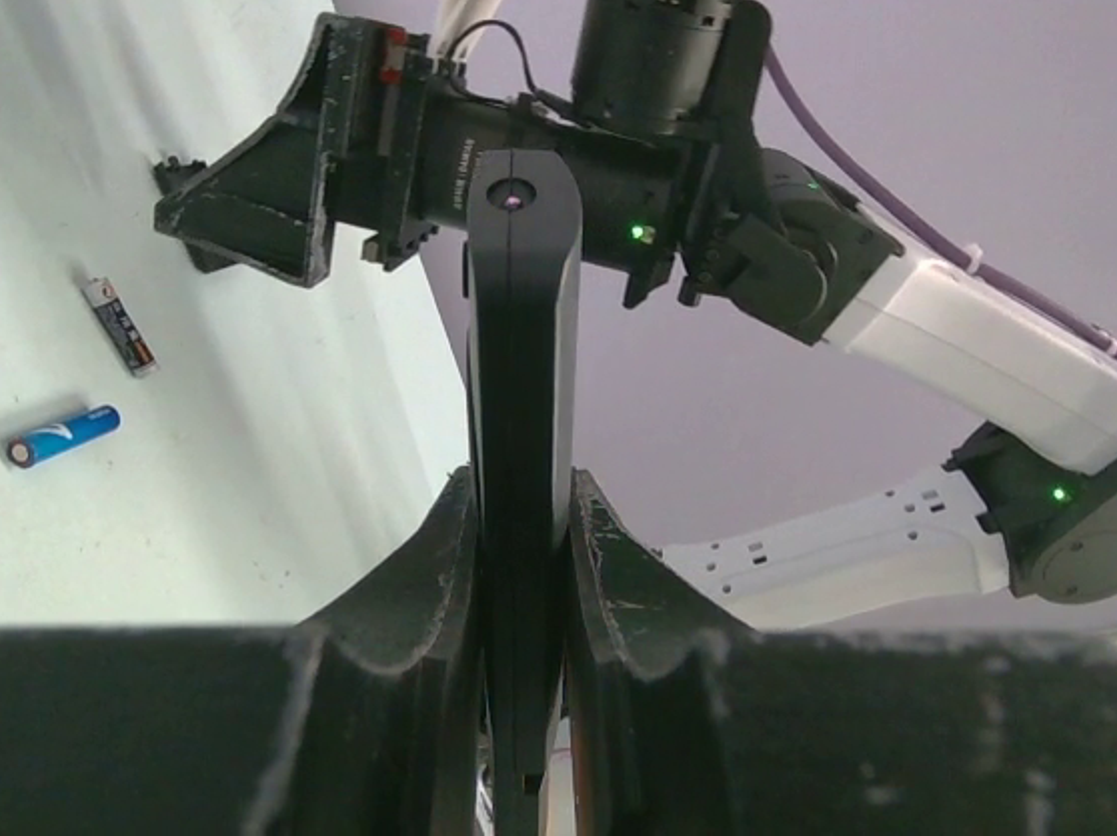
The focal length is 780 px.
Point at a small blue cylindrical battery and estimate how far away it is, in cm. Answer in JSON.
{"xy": [43, 445], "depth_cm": 25.6}
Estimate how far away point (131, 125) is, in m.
0.372
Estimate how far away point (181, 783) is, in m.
0.036
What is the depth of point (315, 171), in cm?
29.1
